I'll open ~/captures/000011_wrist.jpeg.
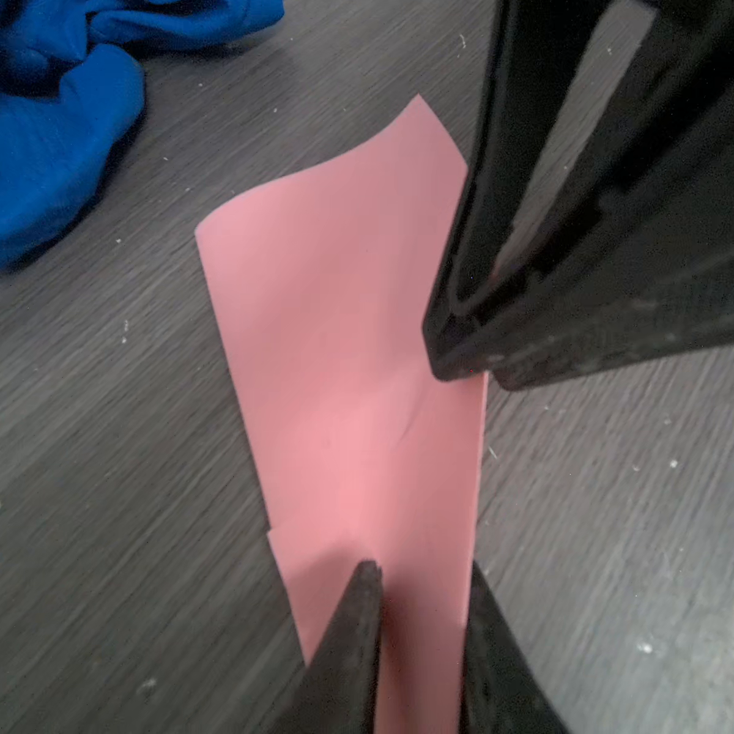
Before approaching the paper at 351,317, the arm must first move 1.9 cm to the left and 3.4 cm up.
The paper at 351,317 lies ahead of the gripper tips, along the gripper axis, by 7.1 cm.
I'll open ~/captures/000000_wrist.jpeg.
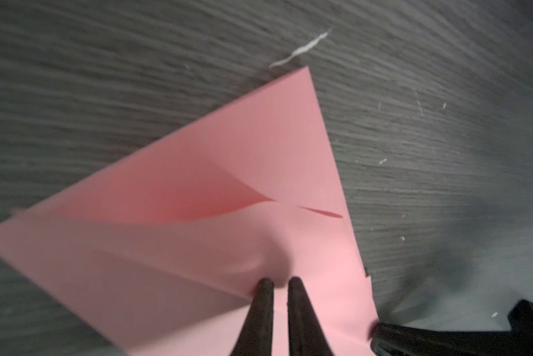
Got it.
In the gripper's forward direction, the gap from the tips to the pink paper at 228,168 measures 0.6 cm.
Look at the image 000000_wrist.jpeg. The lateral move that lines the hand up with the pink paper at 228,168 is 1.6 cm to the left.
